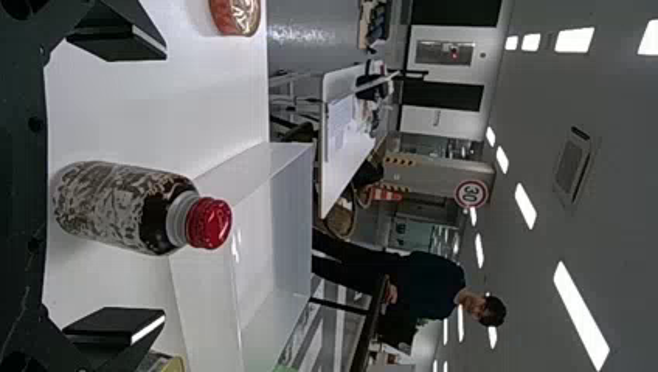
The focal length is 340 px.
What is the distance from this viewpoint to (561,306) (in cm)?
374.6

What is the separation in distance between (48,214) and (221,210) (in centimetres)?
13.8

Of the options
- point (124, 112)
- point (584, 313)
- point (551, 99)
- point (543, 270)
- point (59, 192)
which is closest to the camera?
point (59, 192)

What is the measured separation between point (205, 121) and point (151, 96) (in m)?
0.095

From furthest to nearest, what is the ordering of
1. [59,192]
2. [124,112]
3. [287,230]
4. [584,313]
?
[584,313] → [287,230] → [124,112] → [59,192]

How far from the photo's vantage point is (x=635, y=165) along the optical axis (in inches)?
110.48

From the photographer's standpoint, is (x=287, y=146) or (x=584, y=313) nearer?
(x=287, y=146)

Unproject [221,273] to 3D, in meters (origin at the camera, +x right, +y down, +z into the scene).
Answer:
(-0.120, 0.099, 0.372)

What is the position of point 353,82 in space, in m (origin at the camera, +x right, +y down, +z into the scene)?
(0.107, -0.465, 1.527)

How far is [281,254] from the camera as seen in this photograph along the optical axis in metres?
0.691

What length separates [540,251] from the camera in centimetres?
449.2

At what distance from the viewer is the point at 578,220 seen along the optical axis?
3.621 meters

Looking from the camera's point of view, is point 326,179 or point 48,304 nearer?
point 48,304

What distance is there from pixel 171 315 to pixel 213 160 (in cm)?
20.6

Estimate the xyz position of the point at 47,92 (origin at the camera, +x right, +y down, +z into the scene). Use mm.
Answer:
(-210, -69, 248)

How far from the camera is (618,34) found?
339.6 cm

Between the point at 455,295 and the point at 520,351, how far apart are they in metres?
3.444

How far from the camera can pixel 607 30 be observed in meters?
3.618

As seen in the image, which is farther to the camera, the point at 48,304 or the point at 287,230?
the point at 287,230

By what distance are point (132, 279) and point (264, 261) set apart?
1.068 ft

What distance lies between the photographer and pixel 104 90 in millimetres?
291

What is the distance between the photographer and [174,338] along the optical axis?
17.03 inches

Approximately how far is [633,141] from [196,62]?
3.750 meters
